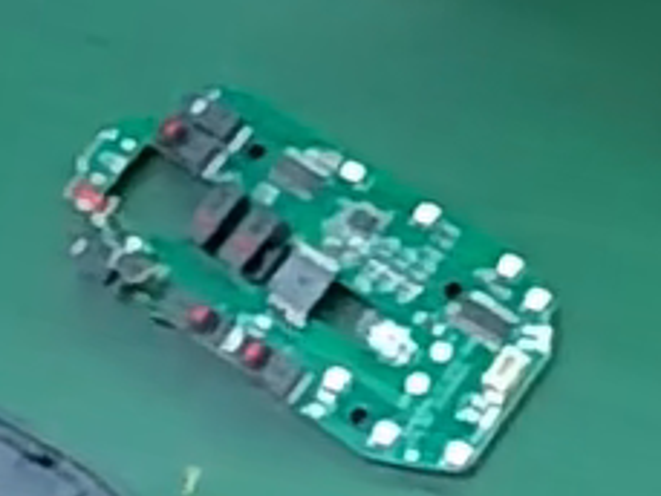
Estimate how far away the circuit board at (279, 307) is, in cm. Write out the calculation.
Edge pixels: (91, 140), (517, 412)
Physical size ≈ 9.4 cm
Size in pixels = √((517 − 91)² + (412 − 140)²) = 505 px
Focal length ≈ 1680 px
Distance = focal length × physical size ÷ size in pixels = 1680 × 9.4 ÷ 505 = 31.3 cm
